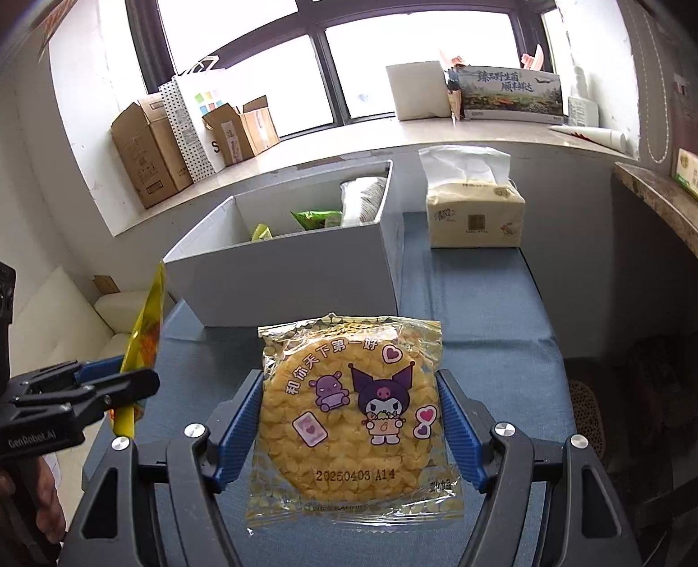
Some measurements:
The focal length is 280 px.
**Question:** Find the distance between the tissue pack located at (475, 218) and the camera. Roughly is fine. Say it as you would aloud.
**Answer:** Thirty-three centimetres

**Question:** Find the distance between the white storage box located at (281, 279) and the camera. Roughly is fine. Say it as you would aloud.
**Answer:** Twenty-eight centimetres

**Question:** Find the distance between the surface at (170, 116) and the camera. Roughly is fine. Say it as you would aloud.
**Answer:** Sixty-six centimetres

**Question:** Find the distance between the surface at (181, 361) and the camera. Roughly is fine. Say it as you would aloud.
**Answer:** Thirty-two centimetres

**Question:** Find the distance between the surface at (386, 192) and the camera. Roughly is fine. Say it as you would aloud.
**Answer:** Twenty-seven centimetres

